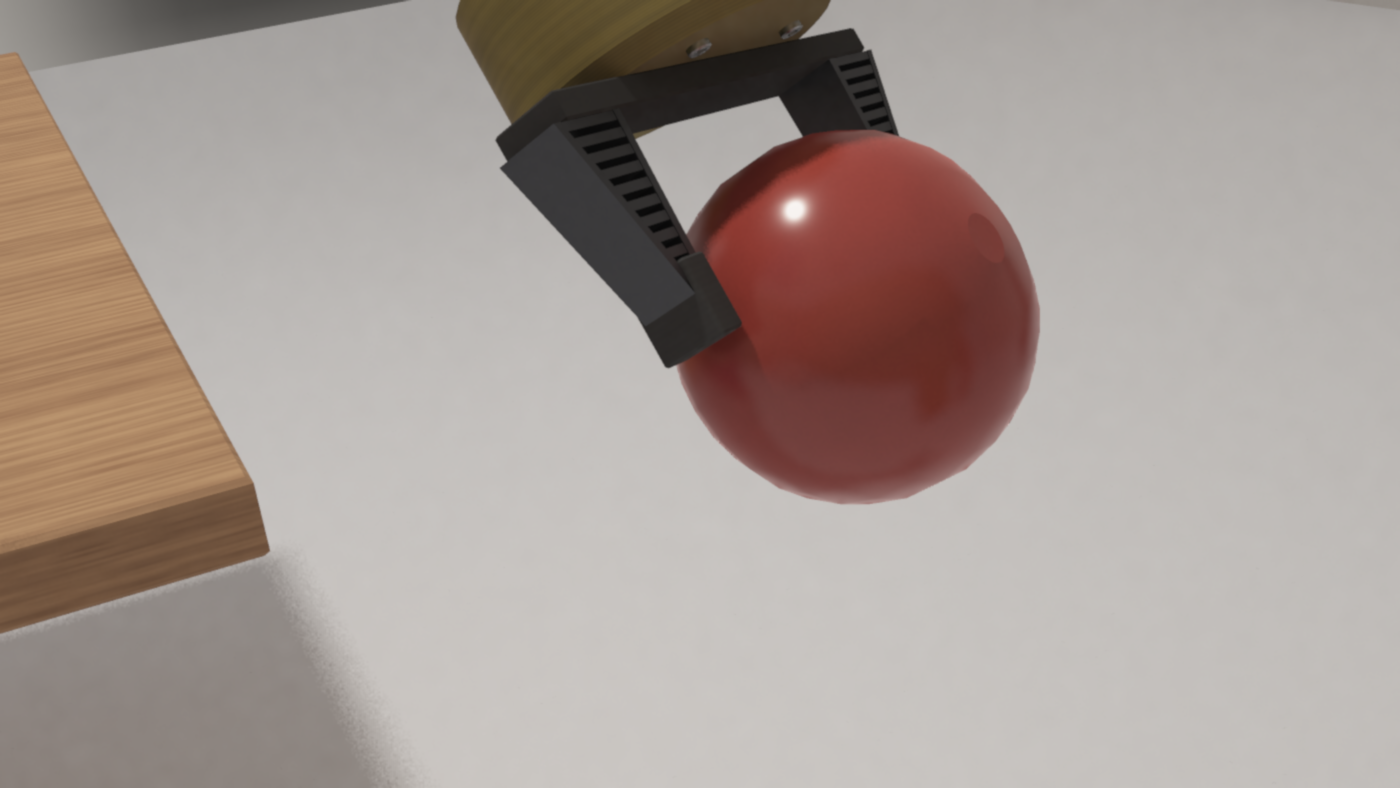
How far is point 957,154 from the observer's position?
9.829ft

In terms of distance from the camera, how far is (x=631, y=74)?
32.0cm

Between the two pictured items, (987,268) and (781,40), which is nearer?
(987,268)

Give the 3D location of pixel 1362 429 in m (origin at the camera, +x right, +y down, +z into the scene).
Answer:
(0.706, 0.038, 1.819)

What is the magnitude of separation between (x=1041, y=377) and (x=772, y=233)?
5.839ft

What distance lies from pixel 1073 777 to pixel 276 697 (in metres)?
0.726

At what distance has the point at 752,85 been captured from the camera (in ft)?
1.173

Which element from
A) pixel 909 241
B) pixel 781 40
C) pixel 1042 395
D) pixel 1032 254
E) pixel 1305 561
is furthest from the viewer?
pixel 1032 254

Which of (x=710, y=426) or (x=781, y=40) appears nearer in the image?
(x=710, y=426)

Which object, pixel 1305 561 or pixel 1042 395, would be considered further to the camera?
pixel 1042 395

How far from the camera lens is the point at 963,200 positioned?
0.323 meters

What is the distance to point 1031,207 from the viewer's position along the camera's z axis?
8.747 ft

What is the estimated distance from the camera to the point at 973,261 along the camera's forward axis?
0.316 meters

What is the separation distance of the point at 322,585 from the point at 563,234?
1523mm

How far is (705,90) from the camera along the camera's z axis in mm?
338

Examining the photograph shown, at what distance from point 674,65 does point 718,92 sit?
0.058 feet

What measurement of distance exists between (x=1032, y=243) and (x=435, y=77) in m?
2.106

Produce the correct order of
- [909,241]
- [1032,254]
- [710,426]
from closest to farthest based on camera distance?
1. [909,241]
2. [710,426]
3. [1032,254]

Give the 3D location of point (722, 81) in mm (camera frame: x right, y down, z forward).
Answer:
(4, -62, 340)

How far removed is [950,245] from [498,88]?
0.096m

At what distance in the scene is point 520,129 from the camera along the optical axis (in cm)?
30.7

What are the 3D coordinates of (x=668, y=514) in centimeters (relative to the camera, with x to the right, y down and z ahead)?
(-3.4, 12.9, 182.8)

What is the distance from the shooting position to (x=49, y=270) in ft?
2.568
